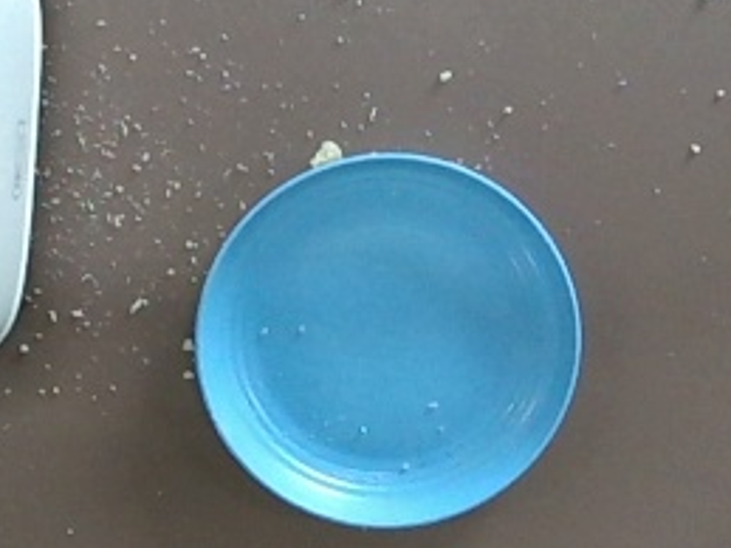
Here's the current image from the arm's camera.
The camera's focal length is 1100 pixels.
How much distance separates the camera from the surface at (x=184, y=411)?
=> 23.0 inches
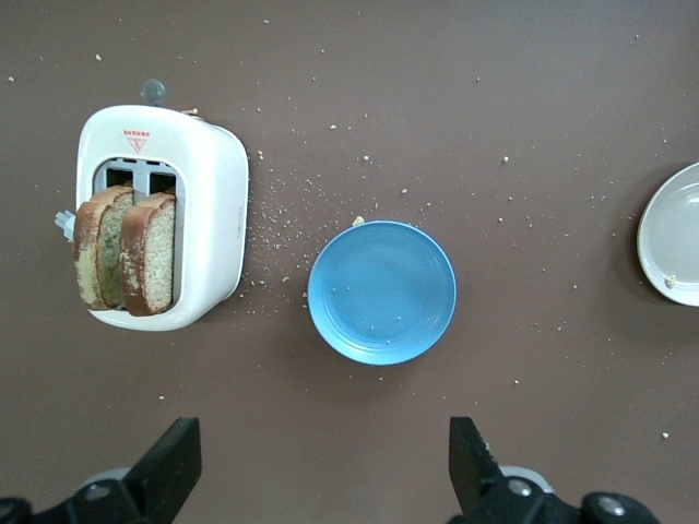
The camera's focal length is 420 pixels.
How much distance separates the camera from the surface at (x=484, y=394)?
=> 24.1 inches
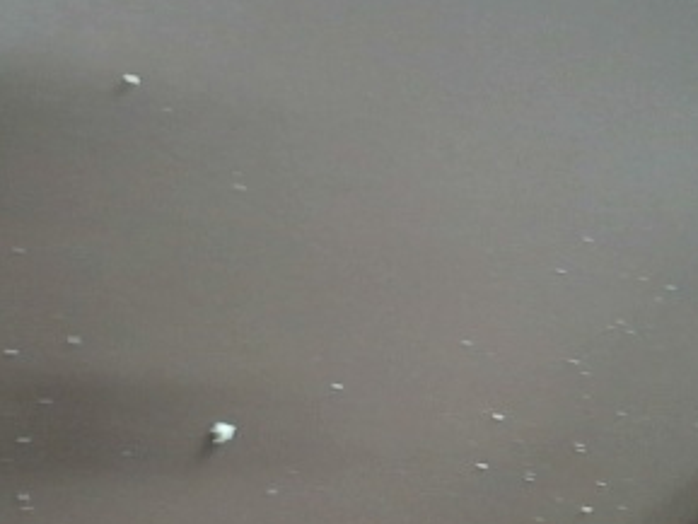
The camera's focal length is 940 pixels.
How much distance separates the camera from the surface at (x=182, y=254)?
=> 10.5 inches
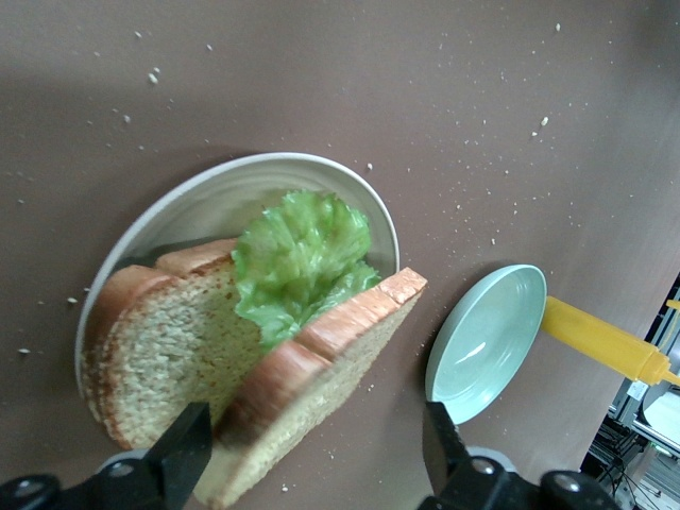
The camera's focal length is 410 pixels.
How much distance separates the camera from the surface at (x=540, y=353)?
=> 25.5 inches
